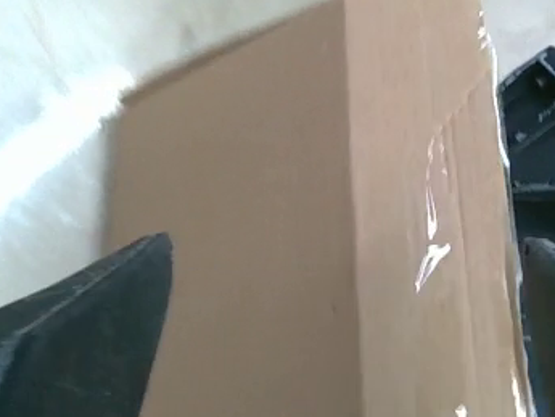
distance camera pixel x=139, y=163
a) 188 millimetres b) 1346 millimetres c) 362 millimetres d) 698 millimetres
=> c) 362 millimetres
distance camera pixel x=375, y=261
a) 128 millimetres b) 206 millimetres
=> b) 206 millimetres
Can you tell how much farther the camera is from pixel x=42, y=189 than from pixel x=539, y=338?
a) 252 millimetres b) 126 millimetres
=> a) 252 millimetres
